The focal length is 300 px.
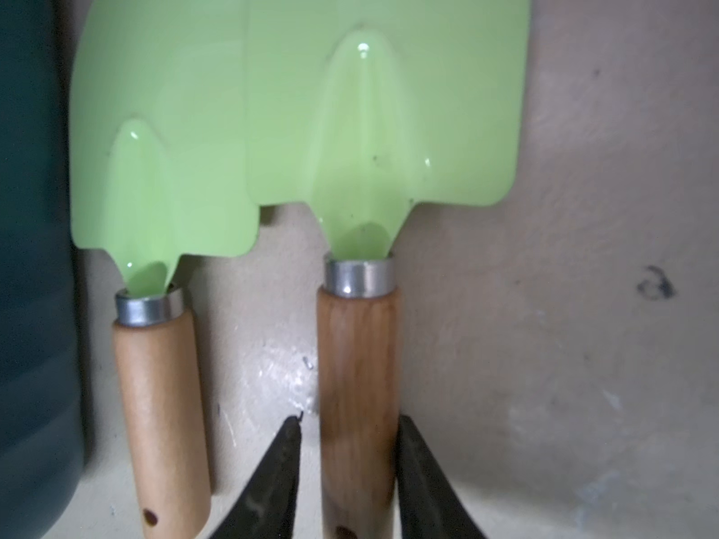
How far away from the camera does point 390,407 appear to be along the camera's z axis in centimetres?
7.9

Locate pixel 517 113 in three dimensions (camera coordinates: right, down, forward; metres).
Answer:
(0.037, -0.035, 0.073)

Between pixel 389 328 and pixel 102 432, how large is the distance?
0.473ft

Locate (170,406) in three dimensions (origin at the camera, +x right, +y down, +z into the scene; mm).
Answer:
(-60, 41, 94)

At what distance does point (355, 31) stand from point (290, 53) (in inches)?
0.77

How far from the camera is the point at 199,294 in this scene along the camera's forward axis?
107 mm

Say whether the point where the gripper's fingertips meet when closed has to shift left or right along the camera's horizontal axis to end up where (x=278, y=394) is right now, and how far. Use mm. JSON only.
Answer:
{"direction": "left", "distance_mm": 26}

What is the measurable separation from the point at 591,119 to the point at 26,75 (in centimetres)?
16.0

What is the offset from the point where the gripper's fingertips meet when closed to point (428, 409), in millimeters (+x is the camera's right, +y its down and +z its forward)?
(25, -9, 1)

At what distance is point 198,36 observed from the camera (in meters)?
0.09

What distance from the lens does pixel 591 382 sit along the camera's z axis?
86 mm

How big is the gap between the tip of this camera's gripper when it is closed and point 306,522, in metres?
0.05

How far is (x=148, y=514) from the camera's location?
0.331 feet

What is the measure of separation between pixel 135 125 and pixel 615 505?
0.564ft

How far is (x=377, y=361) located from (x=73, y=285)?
12.1 centimetres

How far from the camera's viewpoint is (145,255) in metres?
0.09

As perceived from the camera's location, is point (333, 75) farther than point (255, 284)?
No

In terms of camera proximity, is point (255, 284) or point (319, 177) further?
point (255, 284)

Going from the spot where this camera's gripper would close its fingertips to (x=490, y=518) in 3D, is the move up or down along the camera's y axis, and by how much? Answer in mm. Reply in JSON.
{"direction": "down", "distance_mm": 24}

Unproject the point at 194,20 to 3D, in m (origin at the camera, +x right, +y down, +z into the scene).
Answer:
(-0.050, -0.071, 0.090)

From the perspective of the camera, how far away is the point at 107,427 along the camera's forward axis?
0.13 metres

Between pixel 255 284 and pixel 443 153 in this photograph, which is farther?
pixel 255 284

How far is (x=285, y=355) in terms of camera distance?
0.10 m

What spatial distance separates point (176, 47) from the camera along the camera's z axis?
90 mm

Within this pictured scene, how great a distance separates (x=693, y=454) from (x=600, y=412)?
0.91 inches
